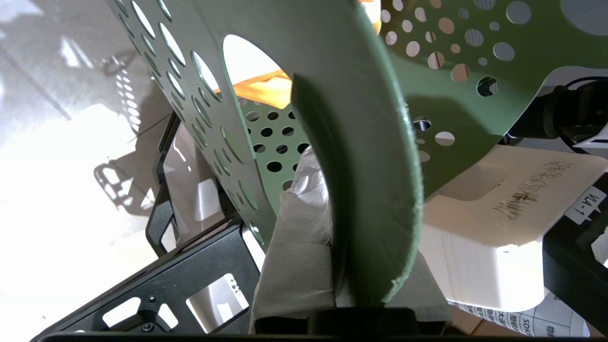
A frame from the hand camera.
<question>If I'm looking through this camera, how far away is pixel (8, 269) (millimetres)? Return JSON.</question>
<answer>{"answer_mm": 627}</answer>
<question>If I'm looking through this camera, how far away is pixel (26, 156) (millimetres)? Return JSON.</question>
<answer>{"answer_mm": 604}</answer>
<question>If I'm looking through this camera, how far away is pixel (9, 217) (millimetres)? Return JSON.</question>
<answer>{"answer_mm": 612}</answer>
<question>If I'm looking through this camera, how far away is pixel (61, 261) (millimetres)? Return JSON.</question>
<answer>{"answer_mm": 673}</answer>
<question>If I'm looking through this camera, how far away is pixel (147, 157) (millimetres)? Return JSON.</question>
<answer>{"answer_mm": 698}</answer>
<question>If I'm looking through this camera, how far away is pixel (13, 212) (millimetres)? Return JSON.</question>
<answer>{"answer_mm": 614}</answer>
